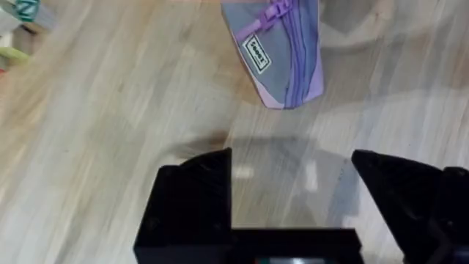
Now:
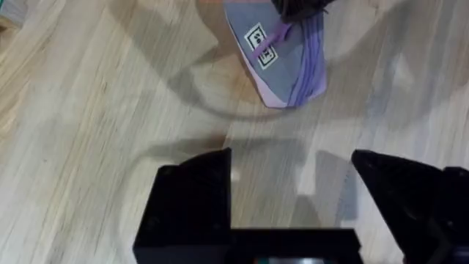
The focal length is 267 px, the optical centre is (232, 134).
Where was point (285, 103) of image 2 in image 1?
[282, 104]
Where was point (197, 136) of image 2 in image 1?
[202, 133]
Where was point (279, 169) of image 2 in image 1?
[277, 166]
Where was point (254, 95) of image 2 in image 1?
[255, 97]
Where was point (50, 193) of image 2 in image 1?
[69, 180]
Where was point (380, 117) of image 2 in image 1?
[376, 119]
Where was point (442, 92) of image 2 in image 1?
[438, 97]
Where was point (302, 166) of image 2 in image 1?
[299, 163]
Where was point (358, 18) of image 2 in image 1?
[357, 25]
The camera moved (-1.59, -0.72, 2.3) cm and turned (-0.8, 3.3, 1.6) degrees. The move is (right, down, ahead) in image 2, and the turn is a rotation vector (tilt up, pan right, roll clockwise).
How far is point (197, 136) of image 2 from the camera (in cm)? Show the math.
In image 1: (202, 133)
Lens distortion: small
Without the rotation = (202, 133) rotated by (0.8, -3.3, -1.6) degrees = (186, 130)
Parallax in x = 186 - 197 = -11 px
Pixels from centre = 186 - 232 = -46 px
Depth = (focal length * move right - pixels from centre * move ahead) / parallax = (267 * (-1.59) - (-46) * 2.3) / (-11) = (-424.53 - (-105.8)) / (-11) = -318.73 / (-11) = 29.0 cm
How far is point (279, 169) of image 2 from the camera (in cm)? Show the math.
In image 1: (277, 166)
Lens distortion: small
Without the rotation = (277, 166) rotated by (0.8, -3.3, -1.6) degrees = (262, 161)
Parallax in x = 262 - 279 = -17 px
Pixels from centre = 262 - 232 = 30 px
Depth = (focal length * move right - pixels from centre * move ahead) / parallax = (267 * (-1.59) - 30 * 2.3) / (-17) = (-424.53 - 69) / (-17) = -493.53 / (-17) = 29.0 cm
